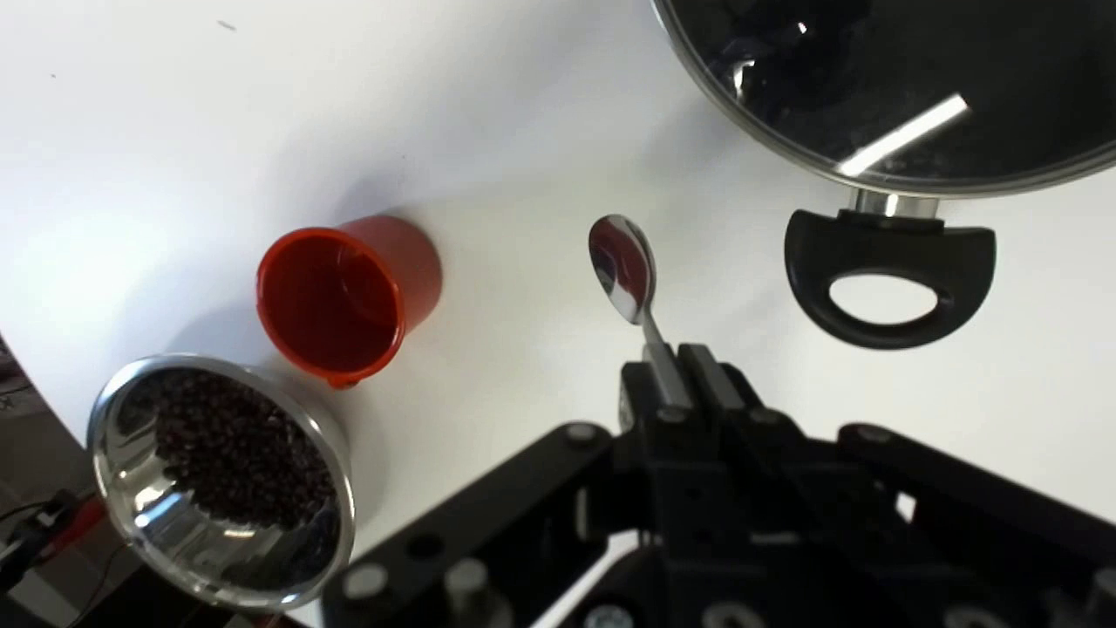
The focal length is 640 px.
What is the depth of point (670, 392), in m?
0.142
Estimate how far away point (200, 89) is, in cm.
41.5
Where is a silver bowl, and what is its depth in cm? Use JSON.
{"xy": [249, 568], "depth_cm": 48.2}
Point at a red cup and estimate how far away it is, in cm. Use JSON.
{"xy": [346, 277], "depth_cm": 43.0}
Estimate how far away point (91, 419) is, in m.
0.430
